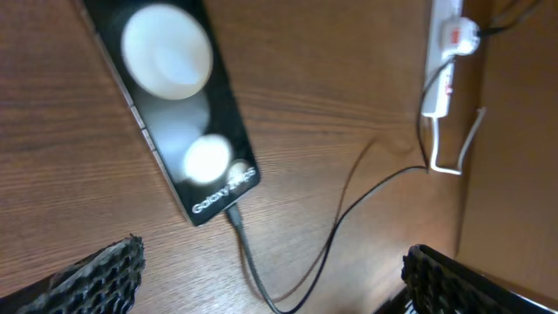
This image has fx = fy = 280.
Lining the jaws up with the phone near (153, 34) requires a translation of 7.4 cm left and 6.4 cm up.
Ignoring sideways offset, the phone near (153, 34) is ahead of the fingertips along the approach axis by 11.2 cm.
